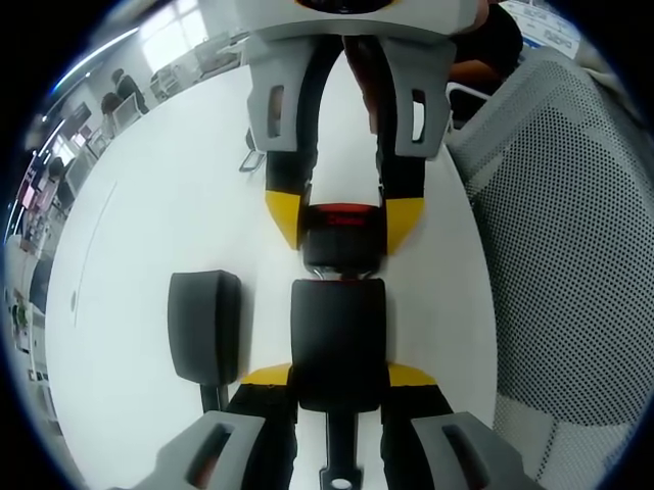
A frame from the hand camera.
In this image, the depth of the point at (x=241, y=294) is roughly 14.0 centimeters.
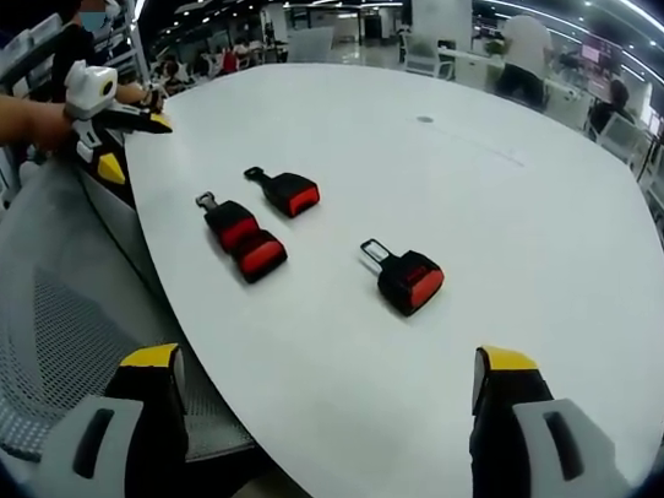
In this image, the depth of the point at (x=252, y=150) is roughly 47.7 centimeters.
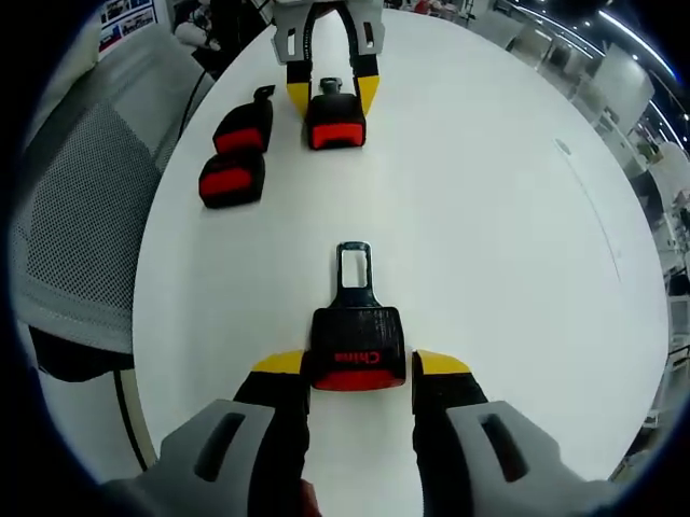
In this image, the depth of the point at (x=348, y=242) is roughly 15.1 centimeters.
